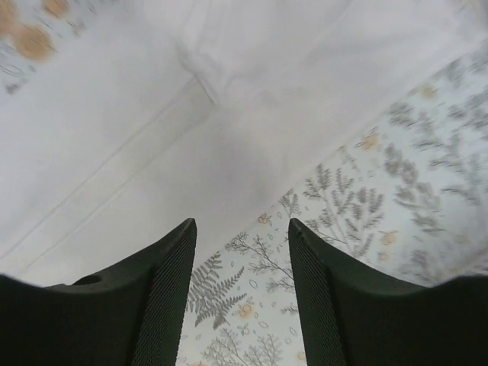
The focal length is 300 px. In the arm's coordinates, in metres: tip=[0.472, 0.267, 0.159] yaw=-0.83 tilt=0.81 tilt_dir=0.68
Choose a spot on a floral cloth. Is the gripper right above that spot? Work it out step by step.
Floral cloth: at (399, 198)
Spot straight below the gripper: (234, 196)
Error right in the picture ≈ 0.164 m
Error up in the picture ≈ -0.003 m
Picture right, in the arm's axes = (cos(yaw), sin(yaw)) = (cos(-0.83), sin(-0.83)) = (0.675, -0.738)
Picture up, in the arm's axes = (-sin(yaw), cos(yaw)) = (0.738, 0.675)
Move = error right × picture right + error up × picture up = 0.164 × (0.675, -0.738) + (-0.003) × (0.738, 0.675) = (0.108, -0.123) m
Goal = tip + move = (0.472, 0.267) + (0.108, -0.123) = (0.580, 0.144) m
Length of the move = √(0.108² + (-0.123)²) = 0.164 m
Lined up (within 0.02 m)? 0.164 ≥ 0.02, so no
